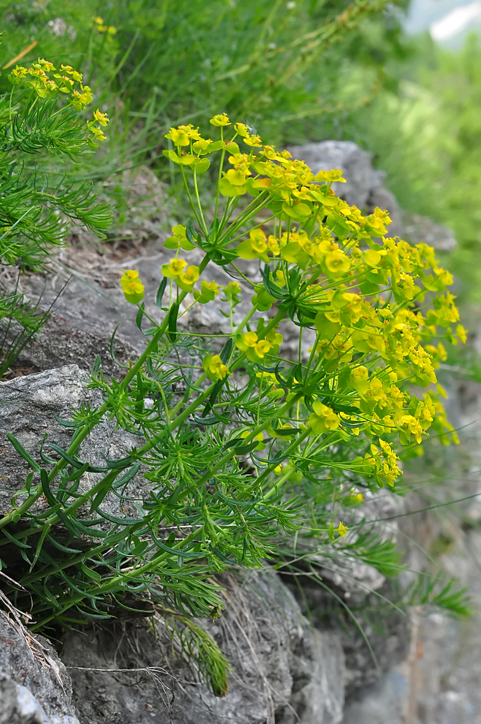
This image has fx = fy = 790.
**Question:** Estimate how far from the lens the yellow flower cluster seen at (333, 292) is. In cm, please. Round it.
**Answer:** 30 centimeters

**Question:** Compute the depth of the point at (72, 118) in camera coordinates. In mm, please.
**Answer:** 382 millimeters

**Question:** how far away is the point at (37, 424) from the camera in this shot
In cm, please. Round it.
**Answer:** 38 centimeters

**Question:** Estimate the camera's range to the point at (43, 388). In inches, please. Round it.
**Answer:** 15 inches

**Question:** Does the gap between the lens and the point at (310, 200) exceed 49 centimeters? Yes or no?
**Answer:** no

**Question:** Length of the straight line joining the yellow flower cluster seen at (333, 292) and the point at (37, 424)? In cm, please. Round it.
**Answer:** 16 centimeters

